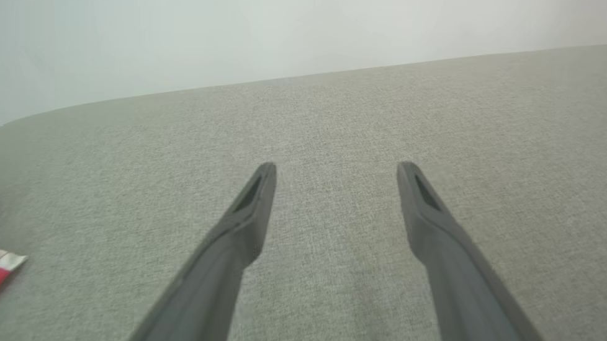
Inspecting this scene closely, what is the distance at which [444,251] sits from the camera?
0.071 metres

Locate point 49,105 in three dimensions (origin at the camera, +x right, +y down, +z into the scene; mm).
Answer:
(-443, -114, 545)

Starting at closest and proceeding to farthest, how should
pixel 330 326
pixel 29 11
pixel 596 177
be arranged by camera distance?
pixel 330 326, pixel 596 177, pixel 29 11

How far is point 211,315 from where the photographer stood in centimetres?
6.6

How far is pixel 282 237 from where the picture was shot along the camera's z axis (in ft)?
0.613

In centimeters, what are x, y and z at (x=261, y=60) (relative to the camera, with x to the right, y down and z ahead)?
(-7.6, -20.2, 55.1)

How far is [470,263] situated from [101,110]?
41.9 centimetres

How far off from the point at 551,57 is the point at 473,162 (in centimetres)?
31.5

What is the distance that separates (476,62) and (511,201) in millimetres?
268

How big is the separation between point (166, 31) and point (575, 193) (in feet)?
1.898

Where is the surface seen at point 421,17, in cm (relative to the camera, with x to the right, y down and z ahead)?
(22.1, -29.1, 53.5)

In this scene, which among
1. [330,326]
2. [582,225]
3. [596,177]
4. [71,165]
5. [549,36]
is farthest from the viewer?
[549,36]

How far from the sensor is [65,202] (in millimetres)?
231

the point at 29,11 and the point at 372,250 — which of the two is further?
the point at 29,11

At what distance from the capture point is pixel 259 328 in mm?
152

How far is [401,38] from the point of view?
555mm

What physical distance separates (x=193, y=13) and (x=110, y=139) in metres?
0.302

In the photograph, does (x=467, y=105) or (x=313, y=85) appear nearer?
(x=467, y=105)

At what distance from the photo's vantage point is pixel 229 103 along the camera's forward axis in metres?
0.334

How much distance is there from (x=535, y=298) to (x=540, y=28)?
67.8cm

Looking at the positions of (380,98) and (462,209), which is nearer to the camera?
(462,209)

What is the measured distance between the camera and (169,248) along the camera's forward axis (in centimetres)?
19.0

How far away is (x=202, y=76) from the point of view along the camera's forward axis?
0.554 metres
